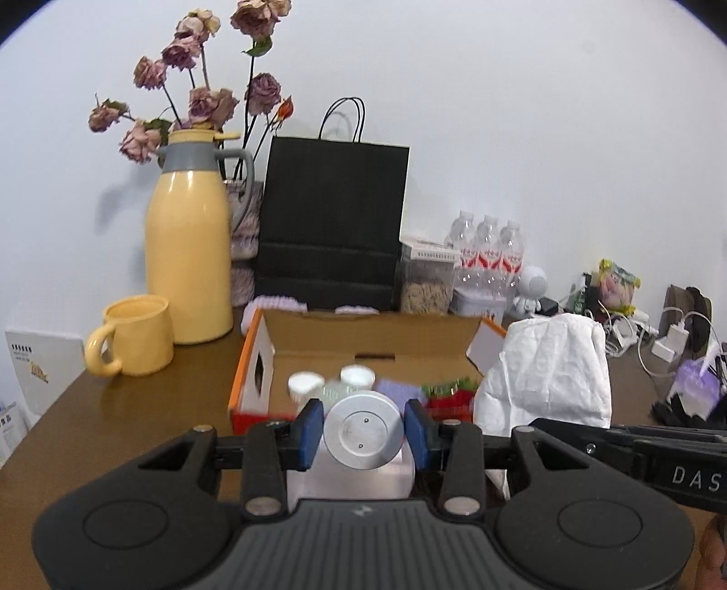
[INFO] farther from viewpoint pixel <108, 311> vs pixel <350, 59>: pixel <350, 59>
[INFO] farther from viewpoint pixel <430, 333> vs pixel <134, 368>: pixel <430, 333>
[INFO] farther from viewpoint pixel <355, 320> vs pixel <616, 290>: pixel <616, 290>
[INFO] pixel <449, 233> distance from viewpoint (m): 0.707
[INFO] pixel <134, 368> to pixel <355, 320> dist (m): 0.298
